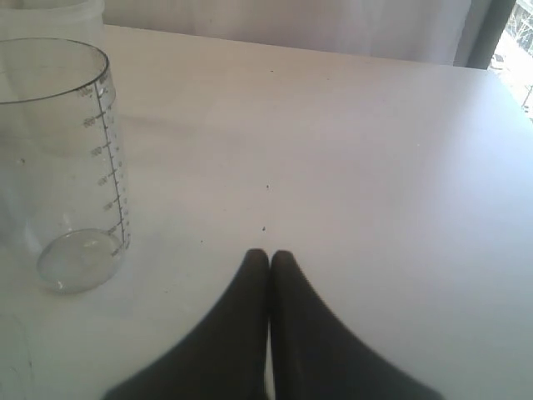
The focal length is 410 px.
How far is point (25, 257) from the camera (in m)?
0.239
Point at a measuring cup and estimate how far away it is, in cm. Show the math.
Location: (65, 221)
Edge pixels: (64, 40), (64, 292)
Size in the image = 292 - 40 = 252 px
True size ≈ 14.9 cm
Distance = focal length × true size / size in the image = 410 × 14.9 / 252 = 24.2 cm
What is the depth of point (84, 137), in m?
0.210
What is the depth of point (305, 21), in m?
0.670
